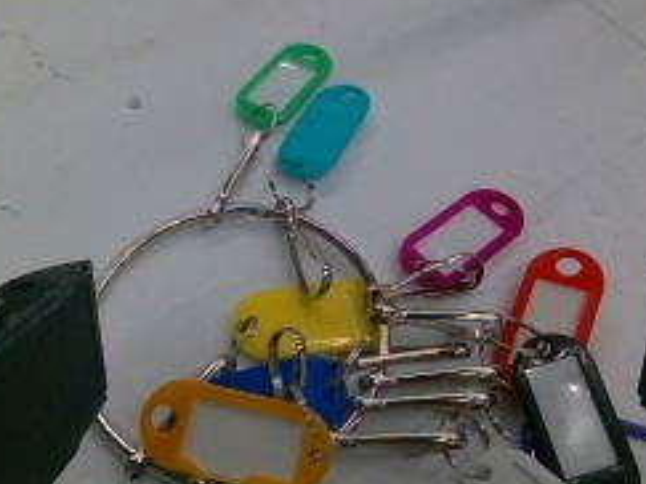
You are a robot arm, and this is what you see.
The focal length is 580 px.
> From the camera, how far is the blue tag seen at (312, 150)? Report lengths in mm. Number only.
198
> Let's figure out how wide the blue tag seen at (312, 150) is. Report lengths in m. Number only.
0.019
